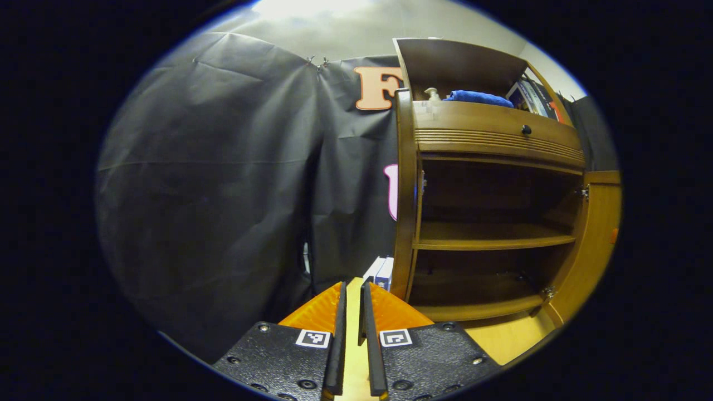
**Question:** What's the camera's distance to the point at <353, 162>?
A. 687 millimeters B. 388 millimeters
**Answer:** A

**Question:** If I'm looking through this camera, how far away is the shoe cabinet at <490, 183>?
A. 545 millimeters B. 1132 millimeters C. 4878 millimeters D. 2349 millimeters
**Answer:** A

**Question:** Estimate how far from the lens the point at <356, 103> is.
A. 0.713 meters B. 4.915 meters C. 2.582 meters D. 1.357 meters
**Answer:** A

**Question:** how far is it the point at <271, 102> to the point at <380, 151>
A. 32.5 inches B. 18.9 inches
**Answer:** B

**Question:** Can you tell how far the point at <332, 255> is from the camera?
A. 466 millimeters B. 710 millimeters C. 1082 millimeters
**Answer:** B

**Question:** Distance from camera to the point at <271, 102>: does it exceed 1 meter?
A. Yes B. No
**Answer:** B

